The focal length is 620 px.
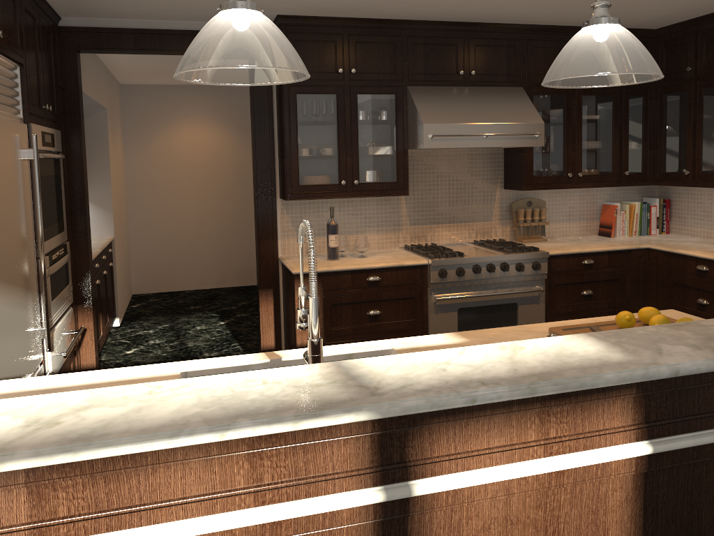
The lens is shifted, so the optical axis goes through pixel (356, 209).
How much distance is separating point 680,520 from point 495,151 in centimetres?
366

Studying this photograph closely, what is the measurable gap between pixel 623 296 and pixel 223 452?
13.6 ft

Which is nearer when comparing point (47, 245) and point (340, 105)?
point (47, 245)

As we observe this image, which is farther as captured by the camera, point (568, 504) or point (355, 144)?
point (355, 144)

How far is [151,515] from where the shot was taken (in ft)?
3.93

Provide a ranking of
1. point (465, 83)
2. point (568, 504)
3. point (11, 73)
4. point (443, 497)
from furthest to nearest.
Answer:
point (465, 83) > point (11, 73) > point (568, 504) > point (443, 497)

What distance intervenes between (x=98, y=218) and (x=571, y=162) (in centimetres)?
444

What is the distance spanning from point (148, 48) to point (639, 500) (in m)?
3.90

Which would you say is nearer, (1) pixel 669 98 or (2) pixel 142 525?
(2) pixel 142 525

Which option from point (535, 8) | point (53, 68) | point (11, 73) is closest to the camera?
point (11, 73)

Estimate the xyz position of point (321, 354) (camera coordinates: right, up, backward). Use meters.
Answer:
(-0.10, -0.41, -1.72)

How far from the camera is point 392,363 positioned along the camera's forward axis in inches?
61.4

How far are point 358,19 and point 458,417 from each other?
11.3 feet

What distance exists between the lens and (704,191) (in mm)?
4930

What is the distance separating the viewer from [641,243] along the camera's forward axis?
4734 mm

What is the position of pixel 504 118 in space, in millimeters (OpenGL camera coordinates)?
(1045, 643, -4362)

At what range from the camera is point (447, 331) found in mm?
4301

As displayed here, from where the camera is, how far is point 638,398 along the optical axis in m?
1.50

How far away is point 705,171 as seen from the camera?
14.9 feet

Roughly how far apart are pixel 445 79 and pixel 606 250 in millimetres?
1757

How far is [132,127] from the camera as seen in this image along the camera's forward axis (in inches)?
297

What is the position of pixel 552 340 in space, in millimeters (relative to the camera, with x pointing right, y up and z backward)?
(546, -364, -1720)

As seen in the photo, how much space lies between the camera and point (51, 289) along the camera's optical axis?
11.1ft
